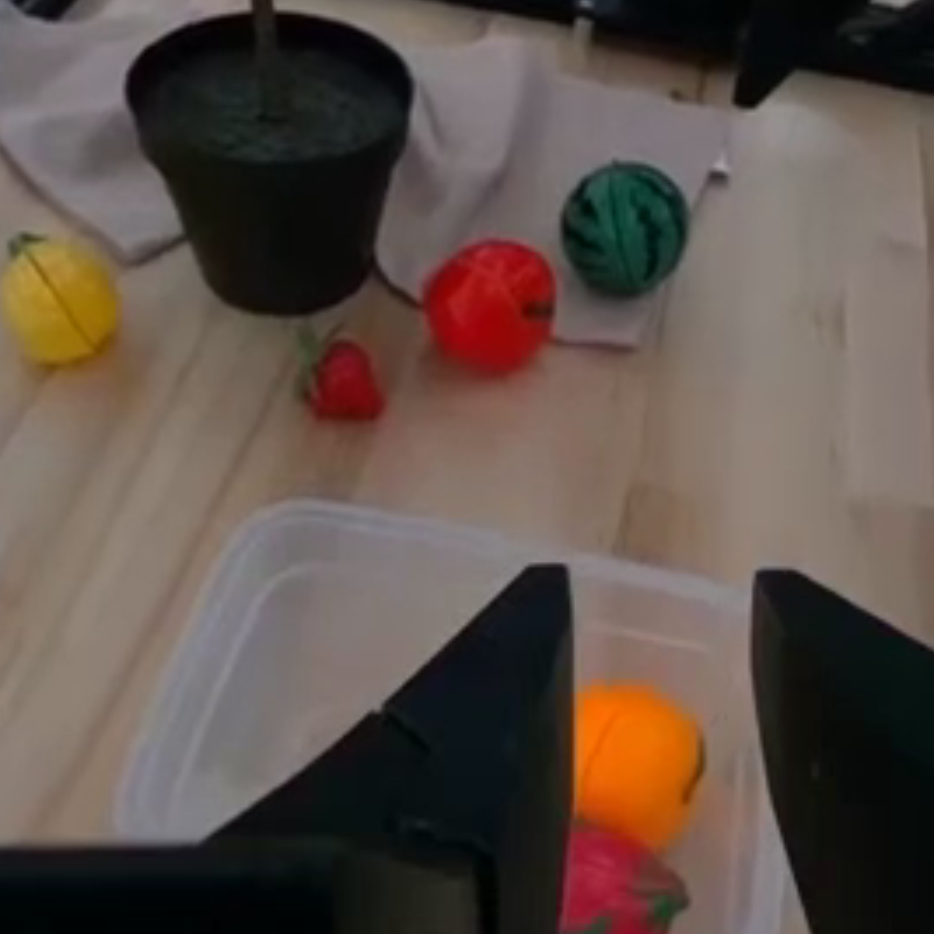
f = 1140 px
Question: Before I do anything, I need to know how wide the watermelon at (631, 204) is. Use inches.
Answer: 2.4

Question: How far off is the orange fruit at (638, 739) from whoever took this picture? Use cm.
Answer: 35.2

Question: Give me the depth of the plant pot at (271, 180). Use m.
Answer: 0.455

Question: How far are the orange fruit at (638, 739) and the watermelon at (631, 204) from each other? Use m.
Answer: 0.266

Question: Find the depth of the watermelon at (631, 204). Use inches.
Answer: 20.7

